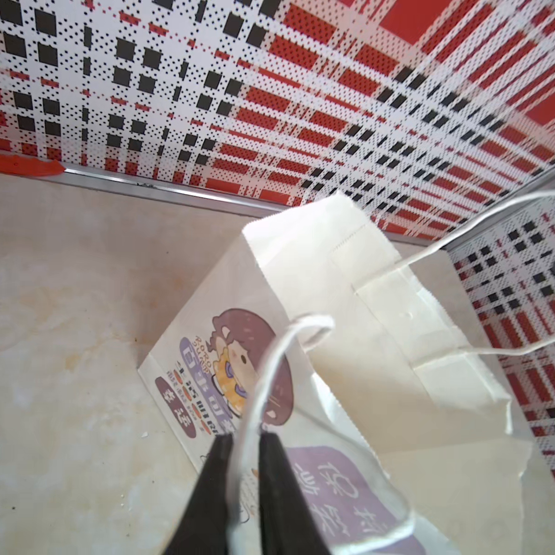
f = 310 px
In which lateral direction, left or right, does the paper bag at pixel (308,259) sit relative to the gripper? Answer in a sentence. From the hand's current position, the paper bag is to the right.
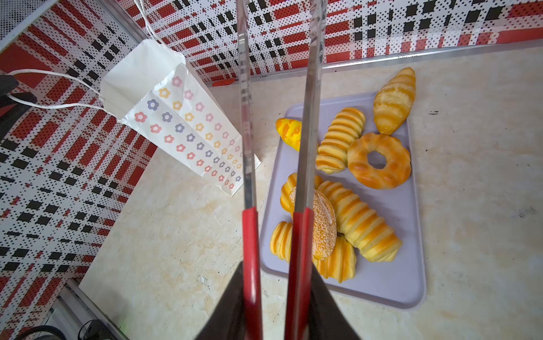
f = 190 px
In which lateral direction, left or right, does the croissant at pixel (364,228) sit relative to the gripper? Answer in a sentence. From the hand's current position, the croissant at pixel (364,228) is to the right.
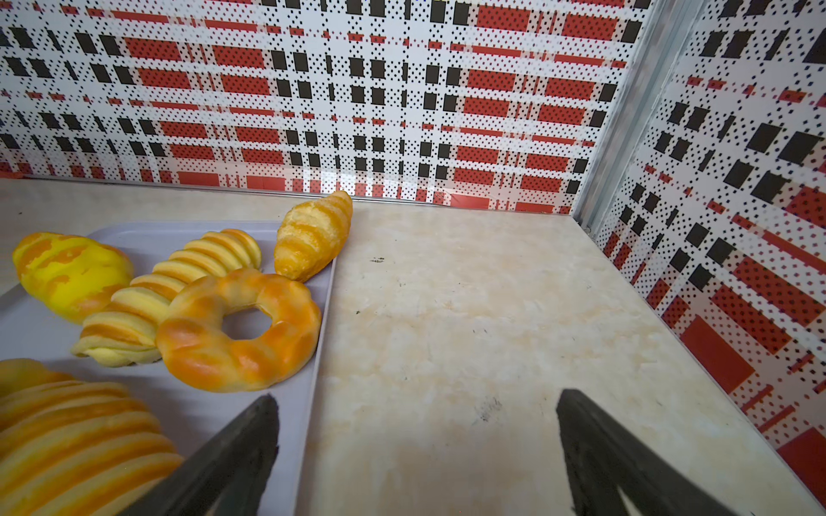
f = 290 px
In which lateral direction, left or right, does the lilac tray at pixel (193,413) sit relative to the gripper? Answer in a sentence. From the hand's current position, the lilac tray is to the left.
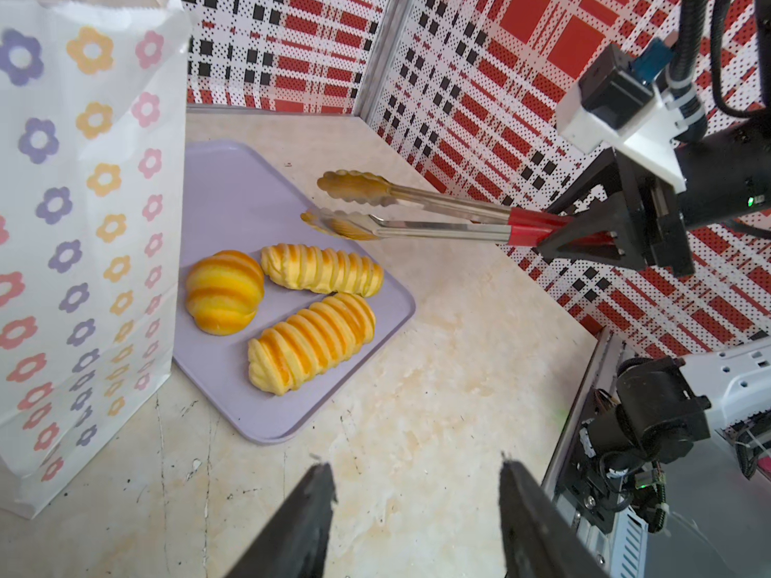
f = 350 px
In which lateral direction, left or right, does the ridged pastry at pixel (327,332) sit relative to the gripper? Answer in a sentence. From the hand's current position, the ridged pastry at pixel (327,332) is to the left.
